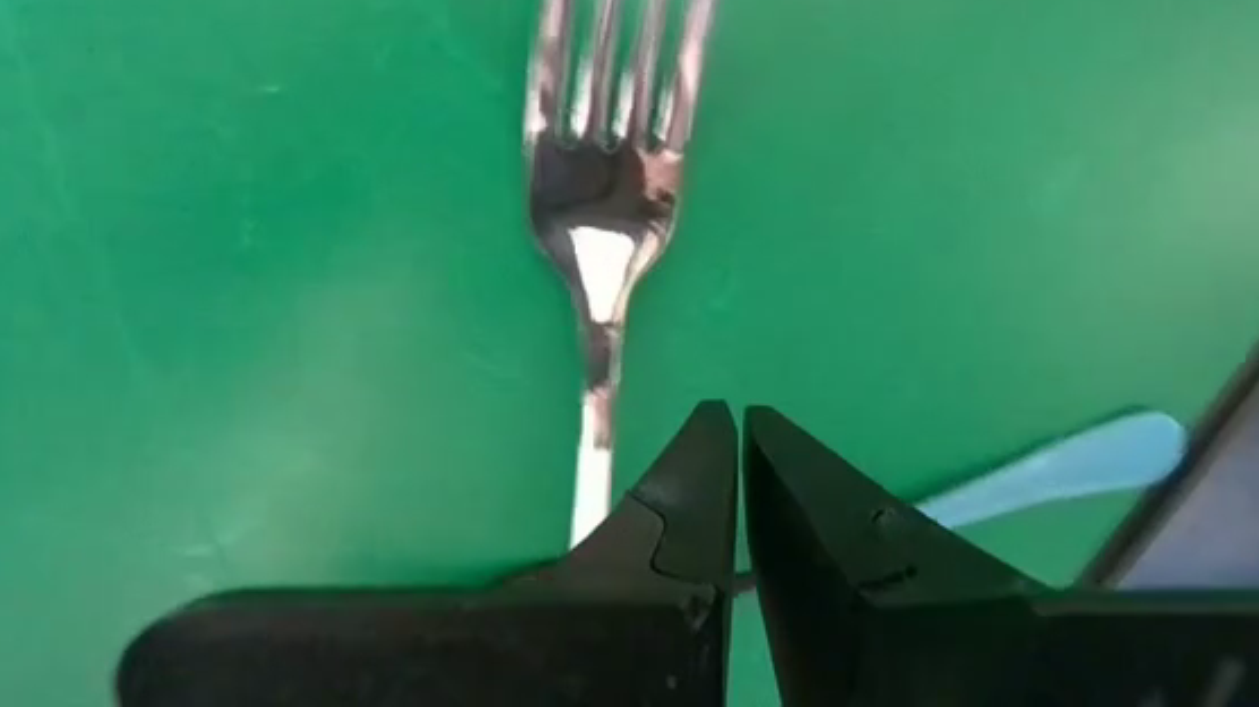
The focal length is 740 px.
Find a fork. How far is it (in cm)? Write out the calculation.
Position in the image: (607, 139)
Edge pixels: (531, 194), (673, 222)
Span in the image = √((673 - 531)² + (222 - 194)²) = 145 px
True span ≈ 2.5 cm
Distance = focal length × true span / span in the image = 740 × 2.5 / 145 = 12.8 cm
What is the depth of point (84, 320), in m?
0.114
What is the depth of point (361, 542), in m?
0.140
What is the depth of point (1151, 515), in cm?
19.8
